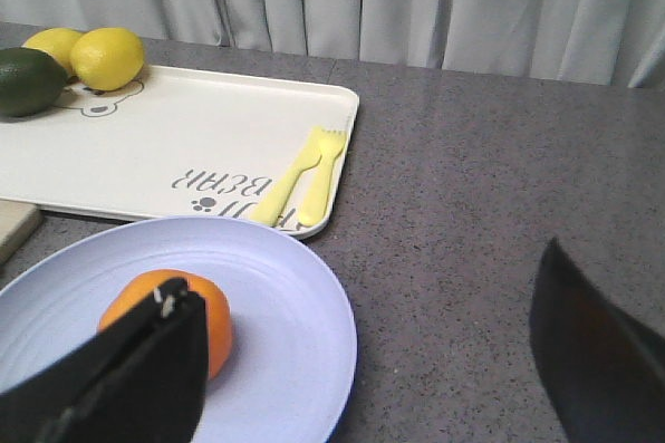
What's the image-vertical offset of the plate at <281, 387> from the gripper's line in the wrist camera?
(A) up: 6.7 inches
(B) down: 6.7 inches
B
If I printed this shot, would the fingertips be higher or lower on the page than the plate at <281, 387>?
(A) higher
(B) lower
A
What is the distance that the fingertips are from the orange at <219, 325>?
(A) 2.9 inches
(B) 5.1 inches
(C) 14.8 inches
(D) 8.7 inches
D
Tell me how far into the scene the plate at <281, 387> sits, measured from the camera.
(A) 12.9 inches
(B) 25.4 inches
A
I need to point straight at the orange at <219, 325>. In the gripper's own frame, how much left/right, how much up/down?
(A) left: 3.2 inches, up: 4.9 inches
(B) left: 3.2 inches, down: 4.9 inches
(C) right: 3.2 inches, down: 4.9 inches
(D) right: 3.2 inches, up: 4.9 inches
B
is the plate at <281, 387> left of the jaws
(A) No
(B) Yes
B
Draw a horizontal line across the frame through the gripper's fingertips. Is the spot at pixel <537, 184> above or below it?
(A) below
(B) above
B
